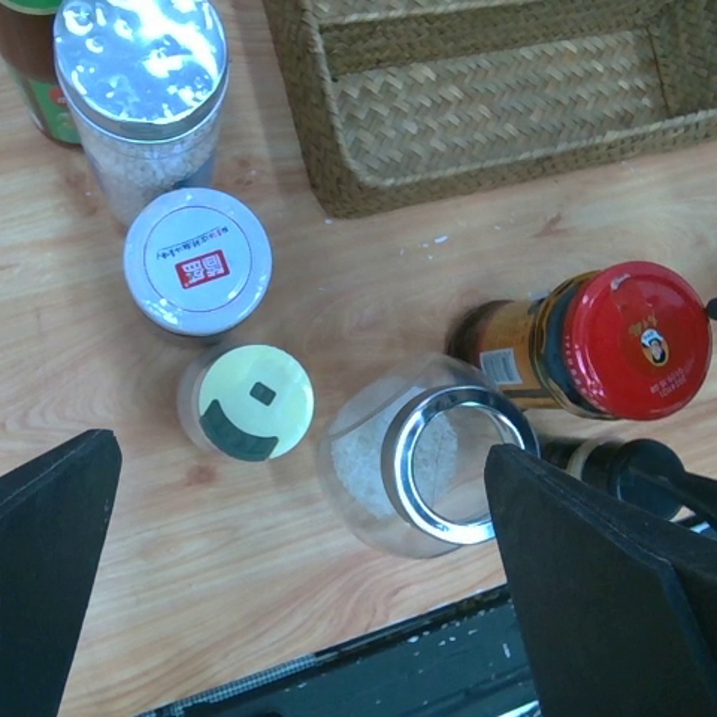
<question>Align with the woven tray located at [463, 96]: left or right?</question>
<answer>right</answer>
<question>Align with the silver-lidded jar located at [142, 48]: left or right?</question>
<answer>left</answer>
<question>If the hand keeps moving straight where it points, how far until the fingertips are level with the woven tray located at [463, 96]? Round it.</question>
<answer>about 30 cm</answer>
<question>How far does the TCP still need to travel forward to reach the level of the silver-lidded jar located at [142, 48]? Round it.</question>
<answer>about 13 cm</answer>
